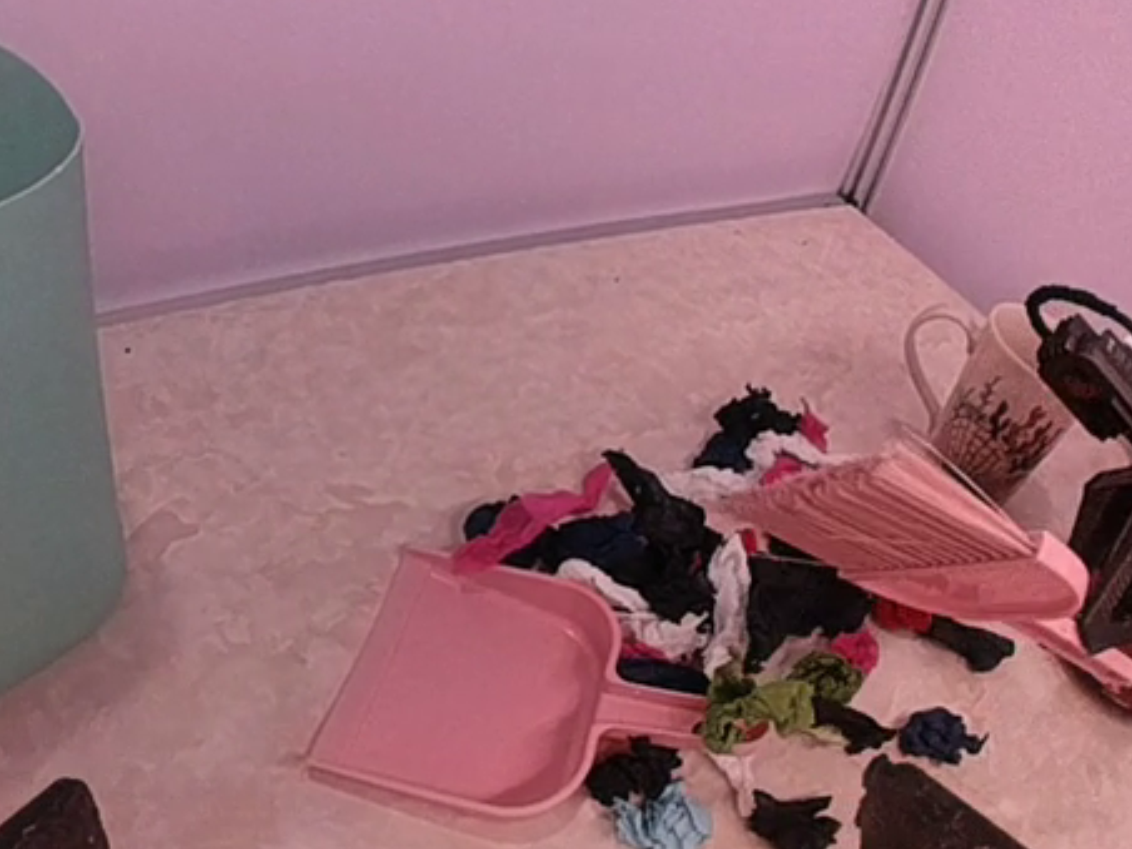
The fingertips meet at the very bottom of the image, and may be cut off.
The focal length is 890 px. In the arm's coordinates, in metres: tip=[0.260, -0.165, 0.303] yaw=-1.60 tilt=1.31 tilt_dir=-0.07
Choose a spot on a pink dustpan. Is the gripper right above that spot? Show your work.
Pink dustpan: pixel (479, 699)
Spot straight below the gripper: below the image
Error right in the image ≈ 0.048 m
Error up in the image ≈ 0.182 m
Image right, in the arm's axes = (cos(yaw), sin(yaw)) = (cos(-1.60), sin(-1.60)) = (-0.029, -1.000)
Image up, in the arm's axes = (-sin(yaw), cos(yaw)) = (1.000, -0.029)
Move = error right · image right + error up · image up = 0.048 · (-0.029, -1.000) + 0.182 · (1.000, -0.029) = (0.181, -0.053) m
Goal = tip + move = (0.260, -0.165) + (0.181, -0.053) = (0.441, -0.218) m
Distance to move = √(0.181² + (-0.053)²) = 0.189 m
Lined up (within 0.02 m)? 0.189 ≥ 0.02, so no
